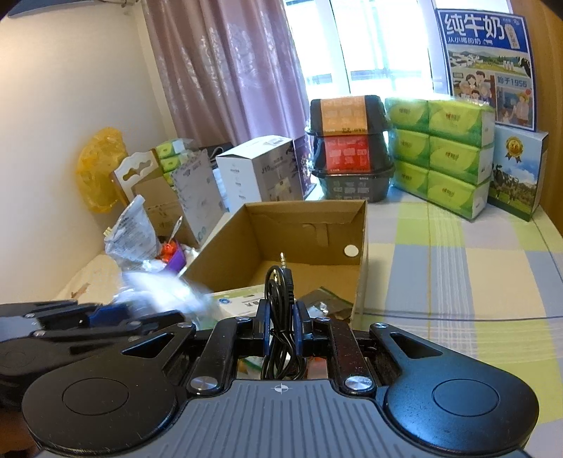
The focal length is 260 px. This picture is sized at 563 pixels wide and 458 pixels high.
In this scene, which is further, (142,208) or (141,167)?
(141,167)

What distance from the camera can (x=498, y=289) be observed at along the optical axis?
1.046 ft

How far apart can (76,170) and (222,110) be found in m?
0.98

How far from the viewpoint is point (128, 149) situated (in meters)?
1.54

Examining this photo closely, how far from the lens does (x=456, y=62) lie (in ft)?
1.26

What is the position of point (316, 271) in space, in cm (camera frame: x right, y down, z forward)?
(6.4, 4.9, 46.4)

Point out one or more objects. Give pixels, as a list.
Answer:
- black cable [280,310]

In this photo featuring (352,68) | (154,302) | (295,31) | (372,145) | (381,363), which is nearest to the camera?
(381,363)

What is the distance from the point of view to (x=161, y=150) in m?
1.32

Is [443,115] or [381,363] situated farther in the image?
[443,115]

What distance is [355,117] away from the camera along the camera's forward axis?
51.0 centimetres

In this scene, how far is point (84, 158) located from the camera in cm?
111.3

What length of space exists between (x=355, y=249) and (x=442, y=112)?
0.35 meters

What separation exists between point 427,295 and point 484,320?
4.14 inches

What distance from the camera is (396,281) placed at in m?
0.40

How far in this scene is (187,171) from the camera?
3.858ft

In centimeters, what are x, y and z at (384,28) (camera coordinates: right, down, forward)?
(62.4, -129.7, 109.6)

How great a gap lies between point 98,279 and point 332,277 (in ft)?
4.19
